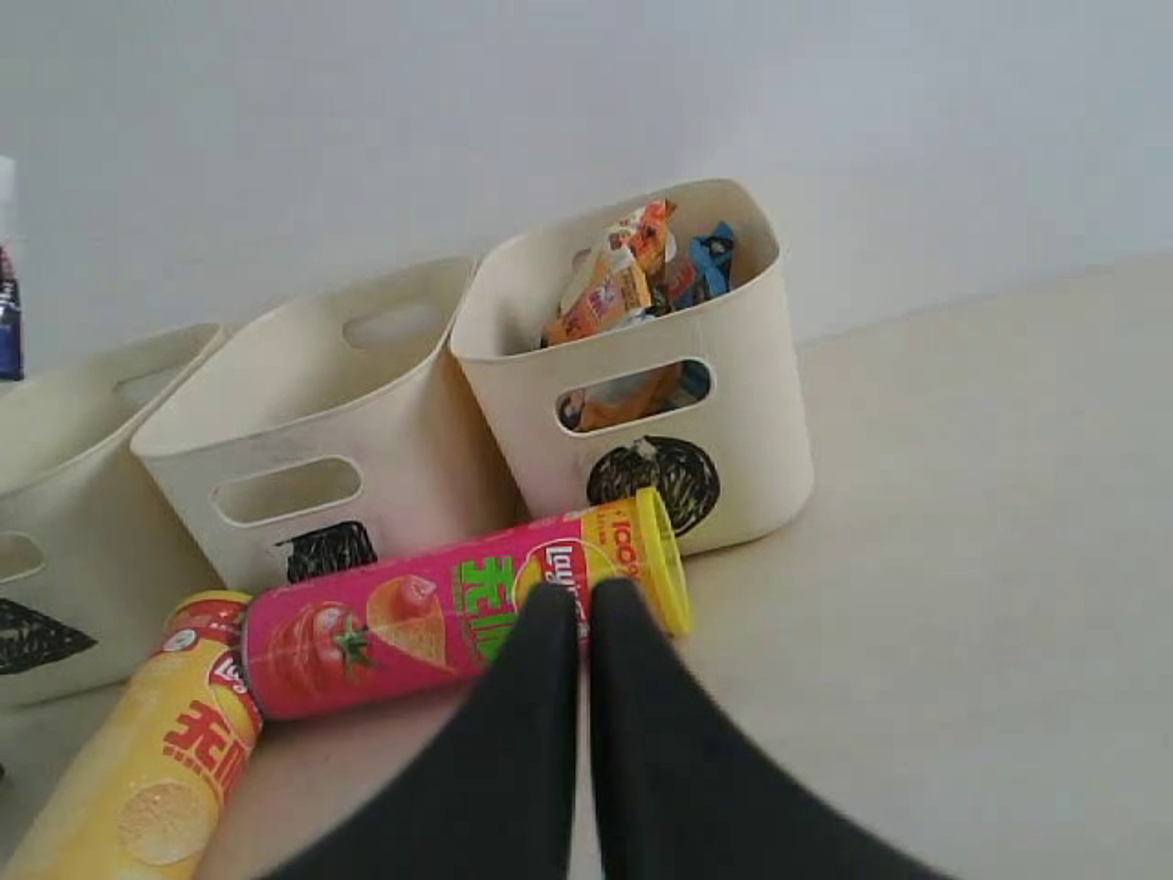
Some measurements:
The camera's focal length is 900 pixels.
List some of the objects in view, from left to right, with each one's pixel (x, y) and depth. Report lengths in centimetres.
1. white plastic basket: [94, 560], 50.3 cm
2. yellow chips canister: [145, 796], 36.8 cm
3. white plastic basket: [341, 429], 44.4 cm
4. orange snack bag: [624, 292], 52.1 cm
5. orange snack bag: [625, 400], 49.3 cm
6. blue snack bag: [710, 257], 57.9 cm
7. white plastic basket: [735, 466], 45.9 cm

